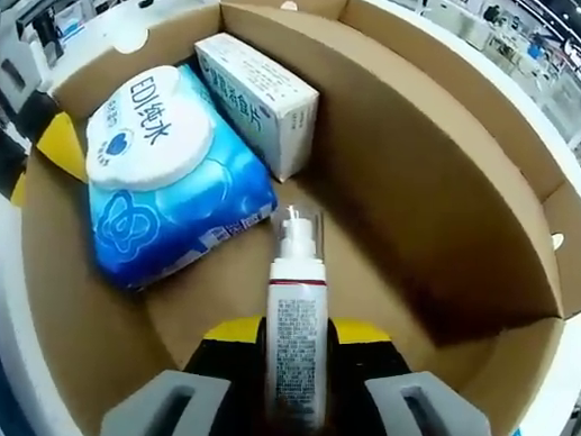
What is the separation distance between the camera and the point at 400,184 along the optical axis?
101mm

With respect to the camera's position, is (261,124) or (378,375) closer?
(378,375)

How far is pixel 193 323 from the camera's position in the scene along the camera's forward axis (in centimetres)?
11.9

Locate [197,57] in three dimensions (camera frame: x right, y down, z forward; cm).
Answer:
(-7.6, -13.1, 15.1)

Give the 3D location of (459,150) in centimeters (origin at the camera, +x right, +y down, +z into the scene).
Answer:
(6.1, -2.4, 6.7)

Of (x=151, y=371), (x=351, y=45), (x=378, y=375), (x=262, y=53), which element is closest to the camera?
(x=378, y=375)

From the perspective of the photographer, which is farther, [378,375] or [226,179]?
[226,179]

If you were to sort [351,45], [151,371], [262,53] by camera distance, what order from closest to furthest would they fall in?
[151,371] < [351,45] < [262,53]

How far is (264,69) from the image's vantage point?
0.115 m

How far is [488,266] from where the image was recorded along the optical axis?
0.243 ft

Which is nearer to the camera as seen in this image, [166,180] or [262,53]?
[166,180]

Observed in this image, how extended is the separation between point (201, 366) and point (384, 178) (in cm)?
11.0

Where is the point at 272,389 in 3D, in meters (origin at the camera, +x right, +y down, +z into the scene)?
(-0.008, 0.075, 0.084)

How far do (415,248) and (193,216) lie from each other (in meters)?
0.110

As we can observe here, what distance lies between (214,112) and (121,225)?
7.4 cm

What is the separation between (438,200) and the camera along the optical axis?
8.6cm

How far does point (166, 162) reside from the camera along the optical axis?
0.301 ft

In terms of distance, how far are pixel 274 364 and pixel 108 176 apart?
11.6 centimetres

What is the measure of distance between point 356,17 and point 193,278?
0.298 meters

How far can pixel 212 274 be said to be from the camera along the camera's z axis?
0.131 metres

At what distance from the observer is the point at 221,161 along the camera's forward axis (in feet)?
0.334

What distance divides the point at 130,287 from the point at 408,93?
15.9cm

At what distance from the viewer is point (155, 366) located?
88 millimetres
